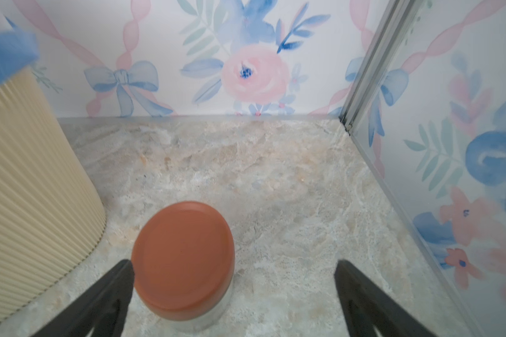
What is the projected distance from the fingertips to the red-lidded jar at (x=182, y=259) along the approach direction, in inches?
1.9
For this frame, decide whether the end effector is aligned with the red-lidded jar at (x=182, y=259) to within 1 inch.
No.
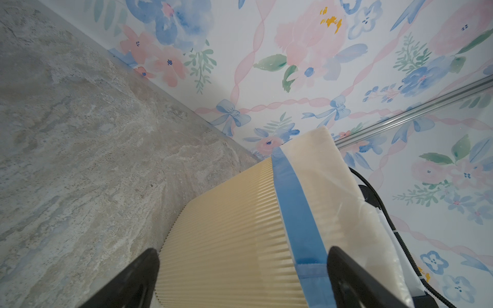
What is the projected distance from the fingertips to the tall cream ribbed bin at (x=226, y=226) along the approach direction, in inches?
3.8
